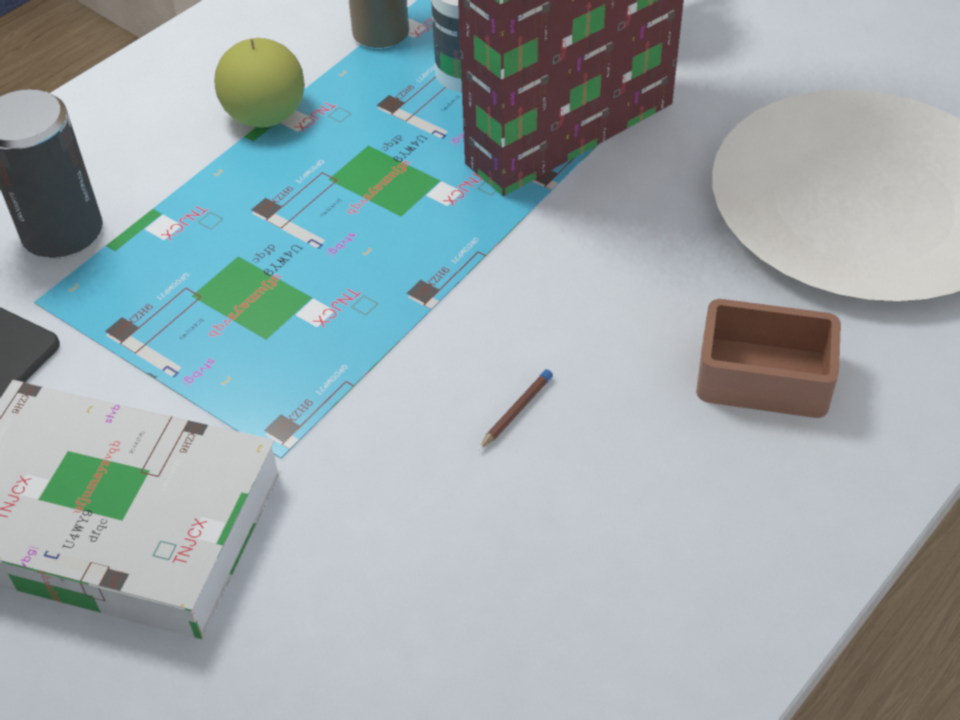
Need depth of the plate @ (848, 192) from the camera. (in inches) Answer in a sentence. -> From where the picture was taken, the plate @ (848, 192) is about 42.9 inches away.
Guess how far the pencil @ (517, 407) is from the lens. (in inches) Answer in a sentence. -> The estimated depth of the pencil @ (517, 407) from the camera is 37.4 inches.
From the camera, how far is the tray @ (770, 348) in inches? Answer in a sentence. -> The tray @ (770, 348) lies at roughly 38.8 inches from the camera.
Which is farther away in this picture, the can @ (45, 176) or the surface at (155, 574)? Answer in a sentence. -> Given the can @ (45, 176) and the surface at (155, 574), the farther one from the lens is the can @ (45, 176).
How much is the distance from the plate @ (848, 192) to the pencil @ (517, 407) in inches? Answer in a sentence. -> The direct distance between the plate @ (848, 192) and the pencil @ (517, 407) works out to 13.8 inches.
